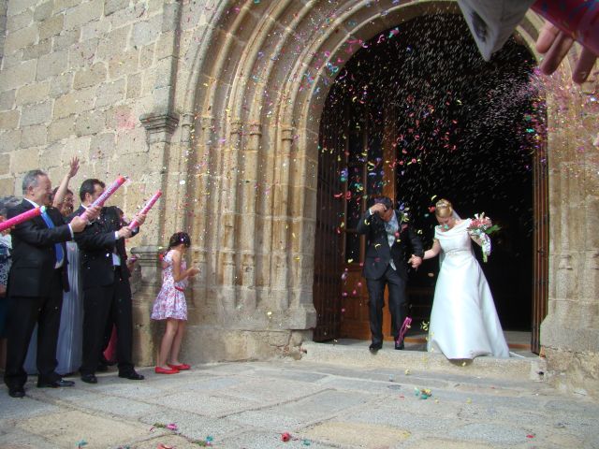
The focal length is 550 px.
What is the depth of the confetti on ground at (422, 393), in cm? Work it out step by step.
Edge pixels: (414, 393), (432, 394)
True size ≈ 13.2 cm
Apparent size = √((432 − 414)² + (394 − 393)²) = 18 px
Depth = focal length × true size / apparent size = 550 × 13.2 / 18 = 403.3 cm
